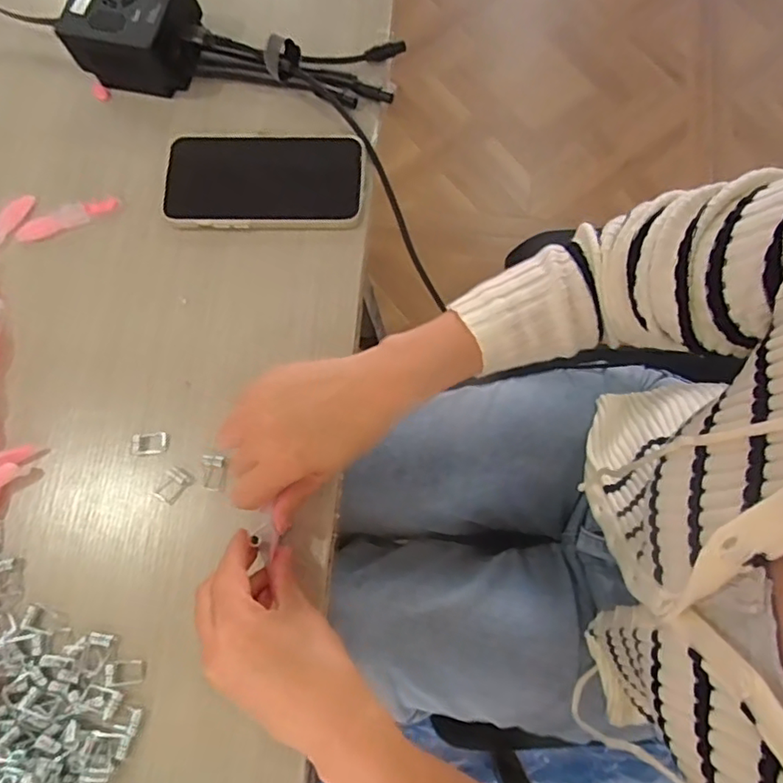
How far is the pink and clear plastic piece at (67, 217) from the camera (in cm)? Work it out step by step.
Edge pixels: (14, 239), (116, 199)
Physical size ≈ 8.1 cm
Size in pixels = sqrt((116 - 14)^2 + (239 - 199)^2) = 110 px
Focal length ≈ 580 px
Distance from the camera = focal length * physical size / size in pixels = 580 * 8.1 / 110 = 42.7 cm
